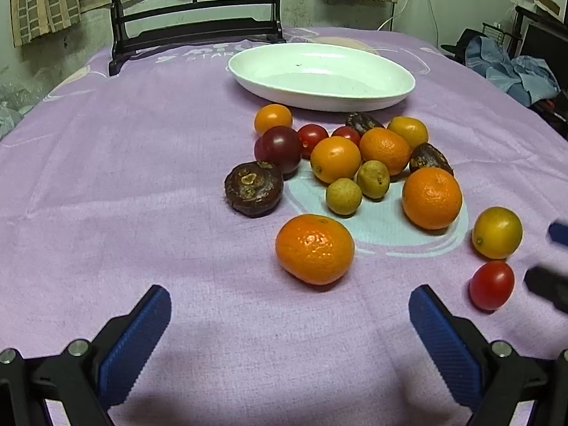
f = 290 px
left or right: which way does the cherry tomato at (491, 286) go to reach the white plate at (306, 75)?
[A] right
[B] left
B
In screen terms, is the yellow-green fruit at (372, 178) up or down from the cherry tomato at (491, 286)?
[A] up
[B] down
A
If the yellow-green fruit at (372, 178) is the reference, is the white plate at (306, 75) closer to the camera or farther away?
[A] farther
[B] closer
A
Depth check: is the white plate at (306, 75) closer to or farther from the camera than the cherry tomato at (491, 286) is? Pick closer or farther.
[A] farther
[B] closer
A
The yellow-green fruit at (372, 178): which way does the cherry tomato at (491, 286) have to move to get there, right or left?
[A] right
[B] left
B
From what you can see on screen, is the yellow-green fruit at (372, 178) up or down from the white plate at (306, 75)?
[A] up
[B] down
B
